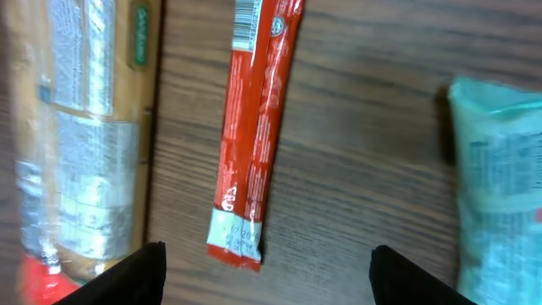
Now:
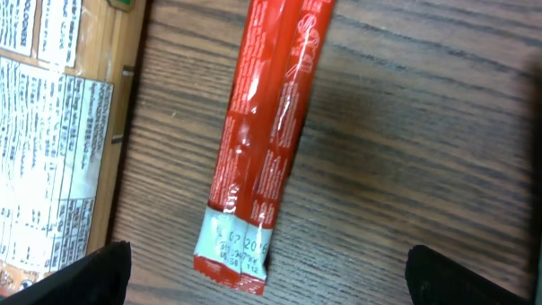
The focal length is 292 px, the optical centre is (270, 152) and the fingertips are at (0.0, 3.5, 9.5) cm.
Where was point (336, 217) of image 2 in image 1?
[310, 211]
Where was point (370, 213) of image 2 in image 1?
[335, 207]
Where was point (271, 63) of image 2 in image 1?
[249, 101]
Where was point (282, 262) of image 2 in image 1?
[272, 247]
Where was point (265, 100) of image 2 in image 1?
[246, 128]
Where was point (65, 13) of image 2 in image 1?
[103, 81]
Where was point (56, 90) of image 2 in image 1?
[100, 132]
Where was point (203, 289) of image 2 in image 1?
[216, 269]
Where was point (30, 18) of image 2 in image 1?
[81, 86]
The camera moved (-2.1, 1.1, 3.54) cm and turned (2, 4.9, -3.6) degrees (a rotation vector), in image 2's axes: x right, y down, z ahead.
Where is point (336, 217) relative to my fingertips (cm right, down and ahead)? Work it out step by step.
In image 1: (310, 211)
Lens distortion: small
With the camera's turn undone = (310, 211) rotated by (-2, -4.9, 3.6) degrees = (281, 223)
Shift in x = 281 - 336 = -55 px
Pixels from centre = 281 - 270 = 11 px
Depth = (focal length * move right - pixels from centre * move ahead) / shift = (292 * (-2.1) - 11 * 3.54) / (-55) = (-613.2 - 38.94) / (-55) = -652.14 / (-55) = 11.9 cm
Right of the camera = (x - centre x) * depth / focal length = (336 - 270) * 11.9 / 292 = 2.7 cm
Down from the camera = (y - centre y) * depth / focal length = (217 - 152) * 11.9 / 292 = 2.6 cm
Offset = (right, down, depth) - fingertips = (2.7, 2.6, 11.9) - (0.0, 3.5, 9.5) = (2.7, -0.9, 2.4) cm
Between the fingers? no
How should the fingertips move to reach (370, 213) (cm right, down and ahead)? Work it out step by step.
In image 1: (335, 207)
Lens distortion: small
With the camera's turn undone = (335, 207) rotated by (-2, -4.9, 3.6) degrees = (306, 220)
Shift in x = 306 - 370 = -64 px
Pixels from centre = 306 - 270 = 36 px
Depth = (focal length * move right - pixels from centre * move ahead) / shift = (292 * (-2.1) - 36 * 3.54) / (-64) = (-613.2 - 127.44) / (-64) = -740.64 / (-64) = 11.6 cm
Right of the camera = (x - centre x) * depth / focal length = (370 - 270) * 11.6 / 292 = 4.0 cm
Down from the camera = (y - centre y) * depth / focal length = (213 - 152) * 11.6 / 292 = 2.4 cm
Offset = (right, down, depth) - fingertips = (4.0, 2.4, 11.6) - (0.0, 3.5, 9.5) = (4.0, -1.1, 2.1) cm
Between the fingers? no
